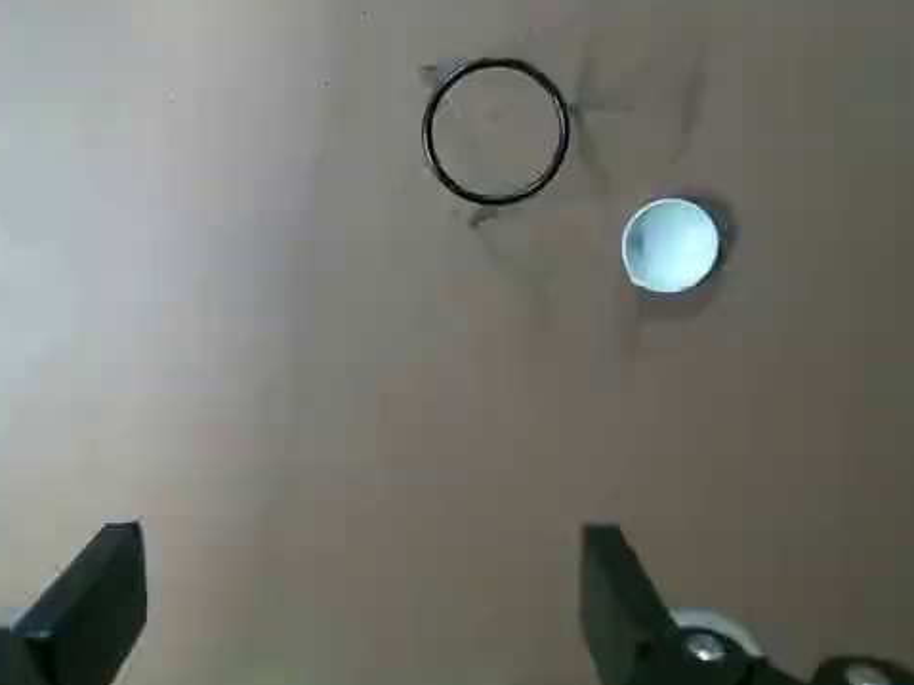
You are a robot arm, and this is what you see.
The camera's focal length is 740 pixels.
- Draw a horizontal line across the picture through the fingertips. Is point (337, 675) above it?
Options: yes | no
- no
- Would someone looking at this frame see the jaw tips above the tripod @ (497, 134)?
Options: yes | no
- no
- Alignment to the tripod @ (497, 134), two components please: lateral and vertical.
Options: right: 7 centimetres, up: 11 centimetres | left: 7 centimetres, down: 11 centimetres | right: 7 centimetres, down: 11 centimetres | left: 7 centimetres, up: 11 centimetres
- right: 7 centimetres, up: 11 centimetres
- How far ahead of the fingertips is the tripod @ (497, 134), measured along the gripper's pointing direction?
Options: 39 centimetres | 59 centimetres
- 39 centimetres
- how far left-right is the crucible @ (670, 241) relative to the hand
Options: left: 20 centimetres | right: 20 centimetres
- right: 20 centimetres
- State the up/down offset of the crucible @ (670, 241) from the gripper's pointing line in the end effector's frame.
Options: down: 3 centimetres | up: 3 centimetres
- up: 3 centimetres
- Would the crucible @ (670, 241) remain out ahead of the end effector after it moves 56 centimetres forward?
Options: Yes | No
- No
